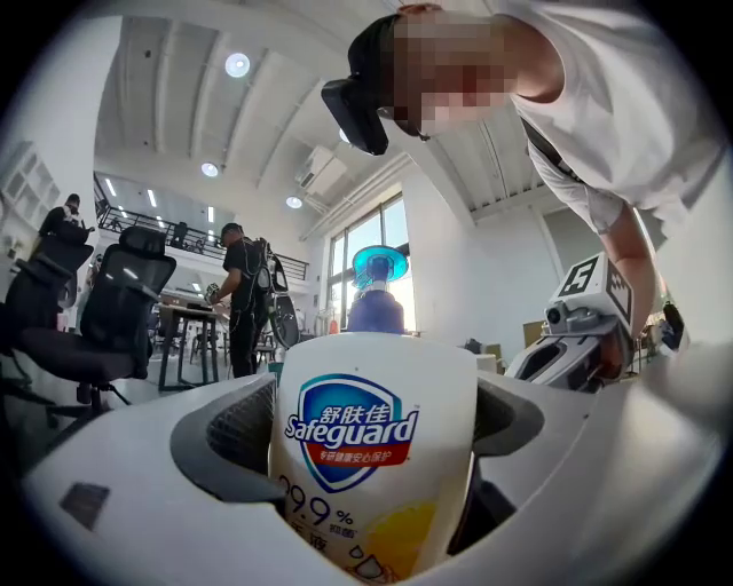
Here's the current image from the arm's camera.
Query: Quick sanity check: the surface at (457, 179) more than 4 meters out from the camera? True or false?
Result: false
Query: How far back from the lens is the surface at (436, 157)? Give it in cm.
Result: Roughly 154.7 centimeters from the viewpoint.
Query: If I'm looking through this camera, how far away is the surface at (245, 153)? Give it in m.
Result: Maybe 4.098 meters.
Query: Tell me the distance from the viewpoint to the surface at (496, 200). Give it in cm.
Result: Somewhere near 230.1 centimeters.
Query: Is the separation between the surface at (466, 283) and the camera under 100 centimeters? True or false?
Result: false
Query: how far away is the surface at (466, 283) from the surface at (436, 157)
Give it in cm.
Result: Approximately 193.8 centimeters.
